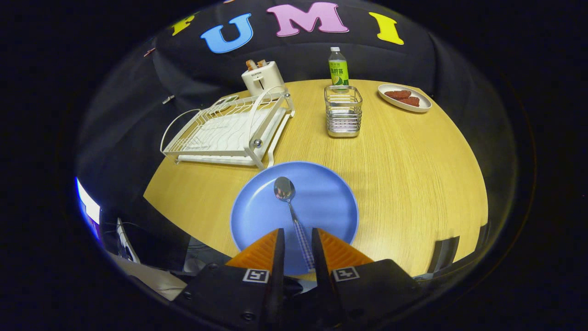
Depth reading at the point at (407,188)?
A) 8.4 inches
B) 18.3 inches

A

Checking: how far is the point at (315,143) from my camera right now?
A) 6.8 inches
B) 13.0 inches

B

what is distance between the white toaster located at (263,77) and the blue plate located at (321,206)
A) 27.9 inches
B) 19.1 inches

B

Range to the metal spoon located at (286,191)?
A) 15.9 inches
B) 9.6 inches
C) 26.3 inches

B

